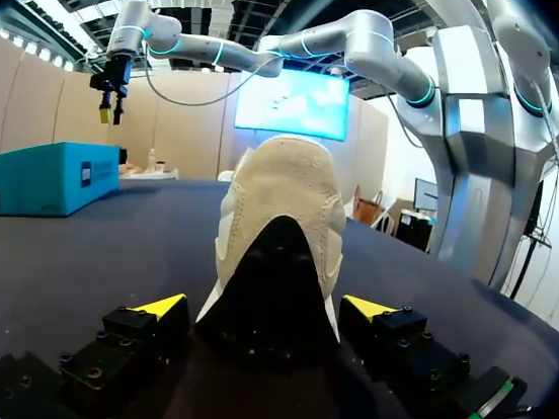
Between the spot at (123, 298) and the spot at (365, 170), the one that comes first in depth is the spot at (123, 298).
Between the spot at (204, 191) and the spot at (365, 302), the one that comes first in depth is the spot at (365, 302).
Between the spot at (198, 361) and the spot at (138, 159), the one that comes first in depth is the spot at (198, 361).
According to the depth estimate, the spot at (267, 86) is 1793 millimeters from the camera.
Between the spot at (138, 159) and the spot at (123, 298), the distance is 2523 millimeters.
